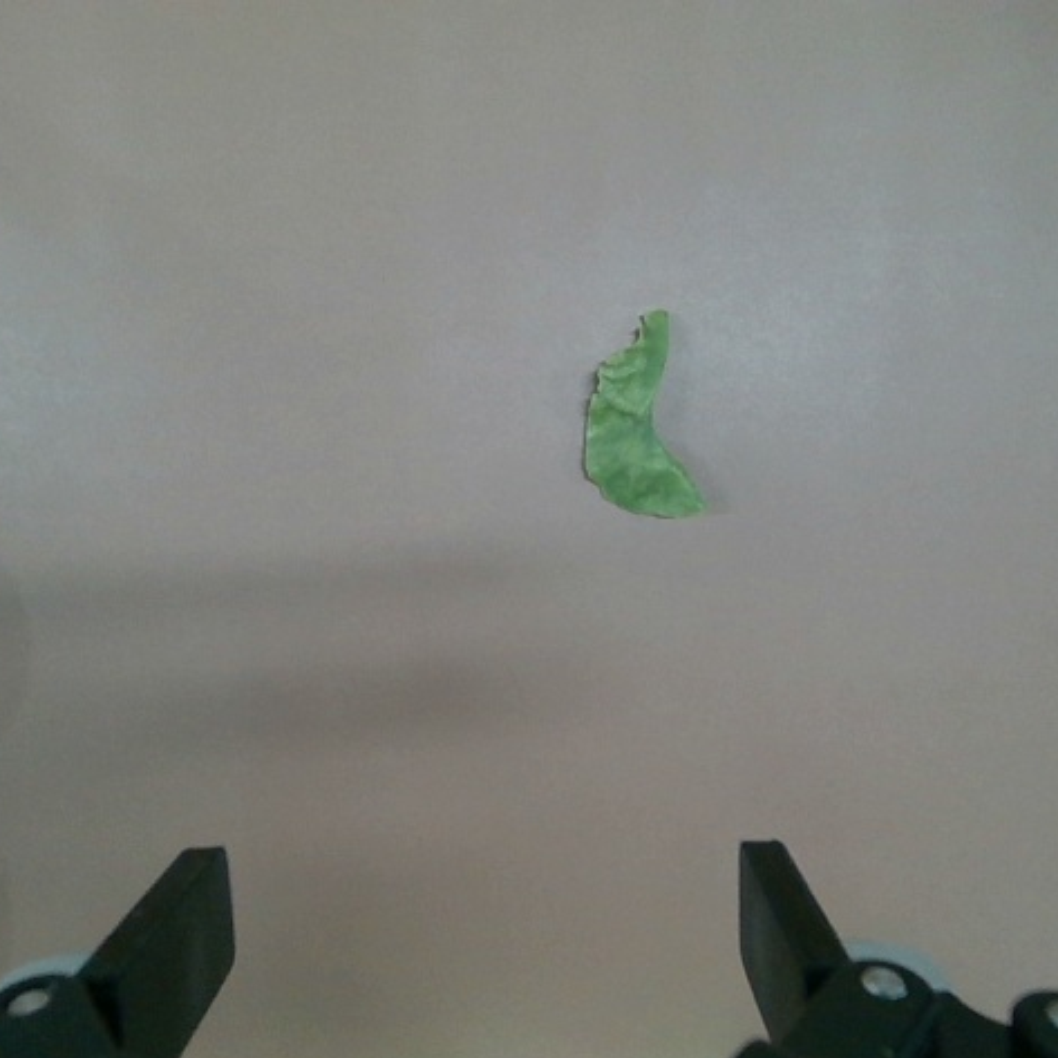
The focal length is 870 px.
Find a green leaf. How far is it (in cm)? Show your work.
Location: (640, 479)
Edges: (618, 352), (650, 515)
Size in the image = sqrt((650 - 618)^2 + (515 - 352)^2) = 166 px
Actual size ≈ 11.6 cm
Depth = focal length * actual size / size in the image = 870 * 11.6 / 166 = 60.8 cm
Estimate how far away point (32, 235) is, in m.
0.606
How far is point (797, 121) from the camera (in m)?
0.581
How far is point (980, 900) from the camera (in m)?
0.649
